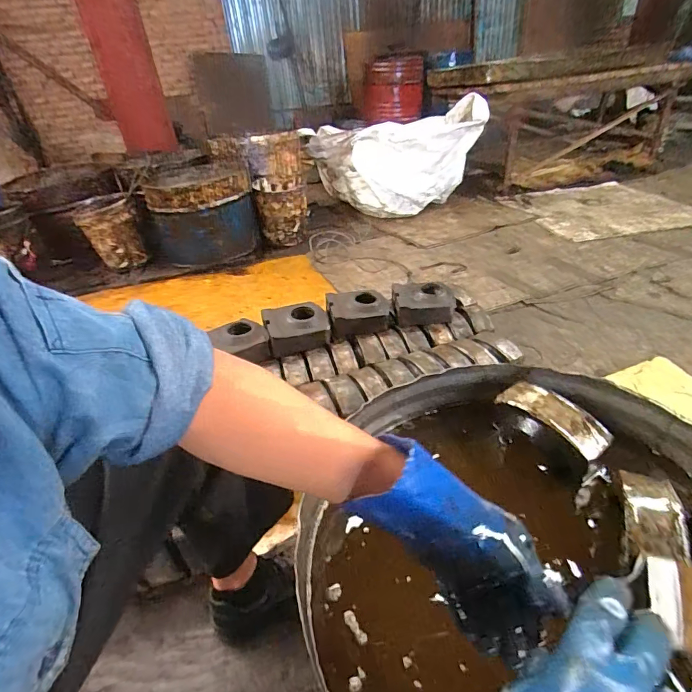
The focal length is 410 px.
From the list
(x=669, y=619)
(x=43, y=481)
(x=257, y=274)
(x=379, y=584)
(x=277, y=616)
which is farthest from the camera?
(x=257, y=274)

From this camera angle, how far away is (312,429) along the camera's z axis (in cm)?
35.9

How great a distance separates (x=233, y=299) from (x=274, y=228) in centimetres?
67.5

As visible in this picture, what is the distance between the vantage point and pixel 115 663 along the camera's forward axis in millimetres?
759

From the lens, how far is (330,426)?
14.46 inches

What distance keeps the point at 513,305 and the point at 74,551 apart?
180.0 centimetres

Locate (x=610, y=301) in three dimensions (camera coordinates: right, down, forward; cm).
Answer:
(112.2, -18.8, 175.1)

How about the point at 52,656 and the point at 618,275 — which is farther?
the point at 618,275

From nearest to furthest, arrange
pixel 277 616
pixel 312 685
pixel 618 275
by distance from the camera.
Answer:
pixel 312 685 → pixel 277 616 → pixel 618 275

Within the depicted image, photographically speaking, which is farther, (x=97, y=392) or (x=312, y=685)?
(x=312, y=685)

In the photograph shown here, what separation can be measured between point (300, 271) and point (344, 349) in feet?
3.628

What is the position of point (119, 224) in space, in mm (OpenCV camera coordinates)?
(-1321, -709, 2402)

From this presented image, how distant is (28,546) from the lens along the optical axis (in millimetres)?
238

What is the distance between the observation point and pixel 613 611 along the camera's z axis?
10.94 inches

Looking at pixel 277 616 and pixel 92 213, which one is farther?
pixel 92 213

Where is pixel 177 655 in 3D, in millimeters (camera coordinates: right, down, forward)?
(-308, 566, 755)

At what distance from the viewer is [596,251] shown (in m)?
2.222

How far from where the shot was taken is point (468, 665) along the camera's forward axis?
1.416 ft

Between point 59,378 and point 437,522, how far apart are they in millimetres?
285

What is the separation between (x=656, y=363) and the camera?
133.1 cm

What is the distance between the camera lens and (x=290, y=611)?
30.79 inches

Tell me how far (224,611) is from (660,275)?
2174mm

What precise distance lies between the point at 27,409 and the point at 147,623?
0.797 metres
